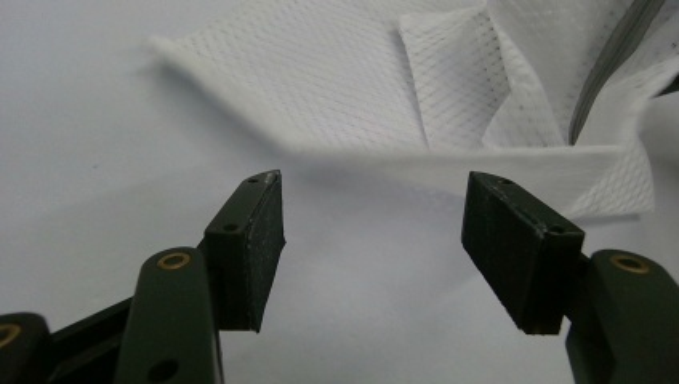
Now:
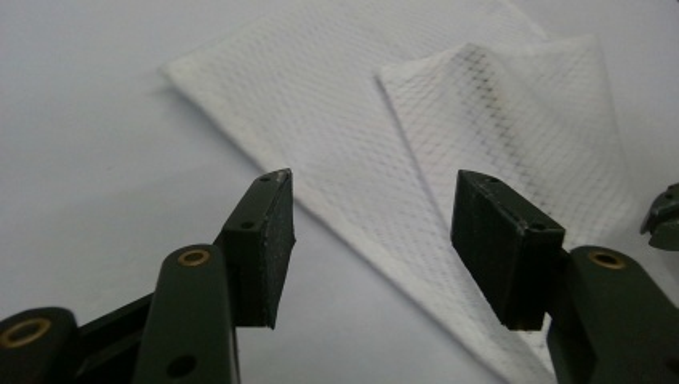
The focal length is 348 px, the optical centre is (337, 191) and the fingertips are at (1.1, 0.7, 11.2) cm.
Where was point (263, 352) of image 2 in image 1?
[250, 348]
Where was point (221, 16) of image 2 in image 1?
out of view
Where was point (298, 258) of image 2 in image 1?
[287, 259]
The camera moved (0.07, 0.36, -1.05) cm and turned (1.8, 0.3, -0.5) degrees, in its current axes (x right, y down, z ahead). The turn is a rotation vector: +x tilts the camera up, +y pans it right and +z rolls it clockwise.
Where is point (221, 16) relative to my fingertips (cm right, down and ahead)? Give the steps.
Same point in image 1: out of view, so can't triangulate
Estimated depth ≈ 20.7 cm
Right of the camera = (x − centre x) × depth ÷ focal length = (221 − 337) × 20.7 ÷ 348 = -6.9 cm
Down from the camera = (y − centre y) × depth ÷ focal length = (16 − 191) × 20.7 ÷ 348 = -10.4 cm
Offset = (right, down, depth) − fingertips = (-6.9, -10.4, 20.7) − (1.1, 0.7, 11.2) = (-8.0, -11.1, 9.5) cm
Would the fingertips close on that exact spot? no
